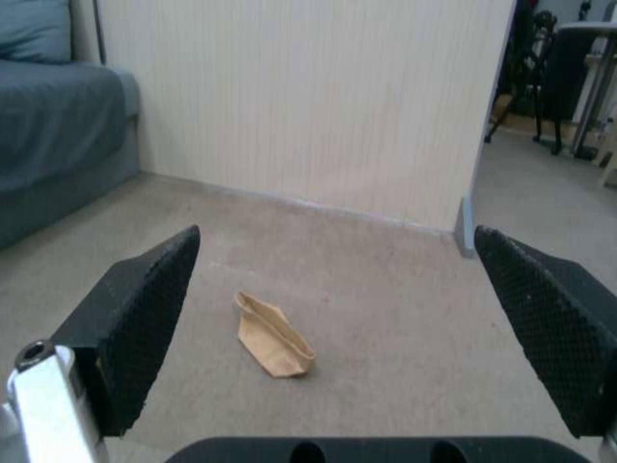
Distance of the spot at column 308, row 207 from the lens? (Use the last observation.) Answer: ~45.3 inches
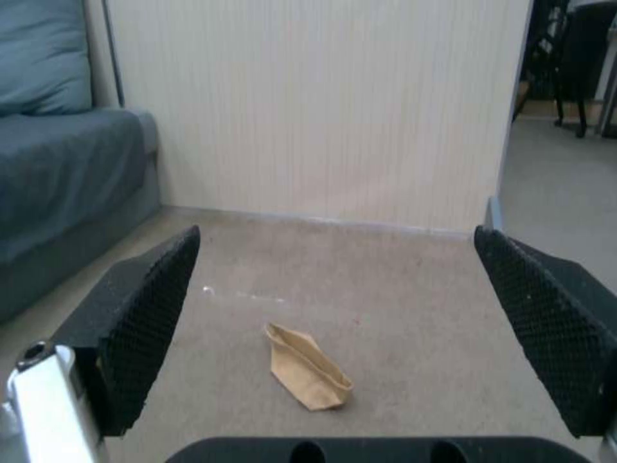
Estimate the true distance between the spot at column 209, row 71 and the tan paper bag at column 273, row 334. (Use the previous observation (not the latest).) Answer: ~30.8 inches
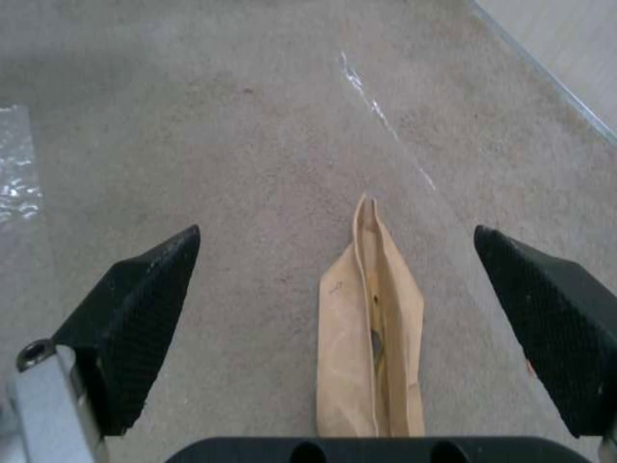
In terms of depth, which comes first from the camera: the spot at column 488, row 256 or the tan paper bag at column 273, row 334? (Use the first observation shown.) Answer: the spot at column 488, row 256
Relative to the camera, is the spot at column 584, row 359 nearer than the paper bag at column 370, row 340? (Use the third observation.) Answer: yep
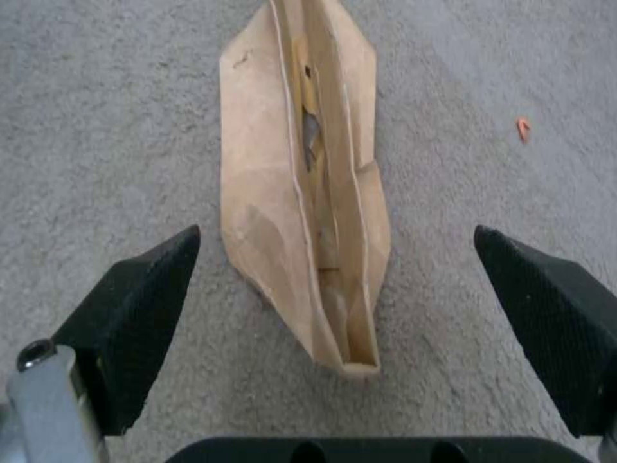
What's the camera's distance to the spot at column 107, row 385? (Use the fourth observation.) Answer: ~2.7 inches
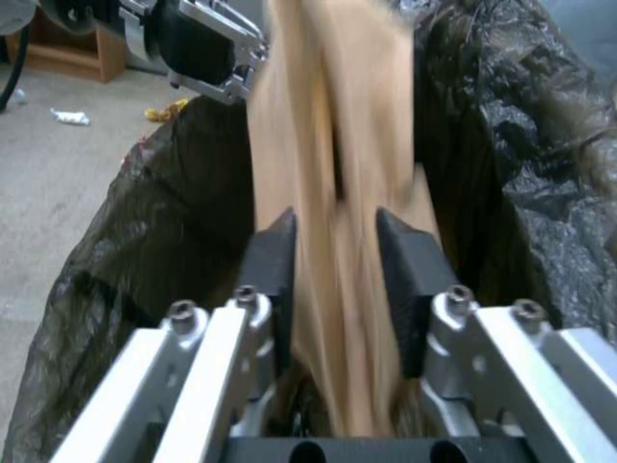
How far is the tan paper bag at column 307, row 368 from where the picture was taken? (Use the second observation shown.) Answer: ~23.2 inches
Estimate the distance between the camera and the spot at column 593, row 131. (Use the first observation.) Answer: ~110.4 inches
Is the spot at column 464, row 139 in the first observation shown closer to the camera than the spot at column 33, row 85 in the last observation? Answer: yep
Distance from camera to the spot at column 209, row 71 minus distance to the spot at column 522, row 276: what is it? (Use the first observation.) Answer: ~38.7 inches
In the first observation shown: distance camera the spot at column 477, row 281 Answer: ~34.8 inches
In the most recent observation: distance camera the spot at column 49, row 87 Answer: ~49.5 inches
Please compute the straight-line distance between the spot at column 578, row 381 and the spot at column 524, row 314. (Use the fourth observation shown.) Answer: ~0.8 inches
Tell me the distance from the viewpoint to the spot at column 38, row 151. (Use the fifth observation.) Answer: ~35.8 inches
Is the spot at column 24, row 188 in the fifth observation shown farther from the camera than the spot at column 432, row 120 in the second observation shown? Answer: nope
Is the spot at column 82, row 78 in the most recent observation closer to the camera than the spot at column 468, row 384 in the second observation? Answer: nope
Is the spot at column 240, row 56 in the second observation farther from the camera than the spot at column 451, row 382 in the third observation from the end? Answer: yep
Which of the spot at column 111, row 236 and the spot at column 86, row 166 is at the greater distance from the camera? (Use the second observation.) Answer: the spot at column 111, row 236
